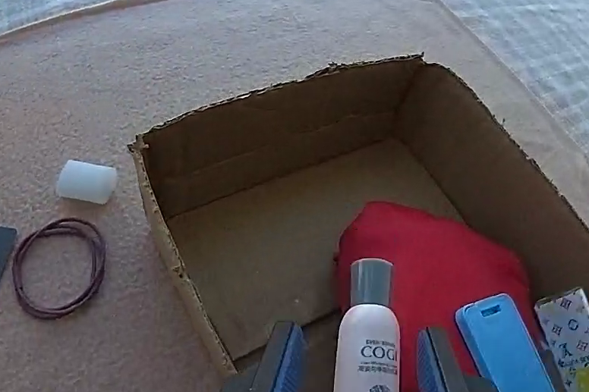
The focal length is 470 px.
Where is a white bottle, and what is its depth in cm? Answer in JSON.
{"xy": [367, 379], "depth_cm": 11.4}
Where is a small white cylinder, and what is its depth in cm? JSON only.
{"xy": [86, 182], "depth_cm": 20.9}
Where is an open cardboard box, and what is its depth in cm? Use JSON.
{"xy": [480, 121], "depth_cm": 23.9}
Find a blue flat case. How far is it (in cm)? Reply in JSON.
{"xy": [510, 364], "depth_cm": 17.2}
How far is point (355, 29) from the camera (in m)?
0.350
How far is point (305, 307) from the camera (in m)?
0.216
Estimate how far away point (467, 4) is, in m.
0.436
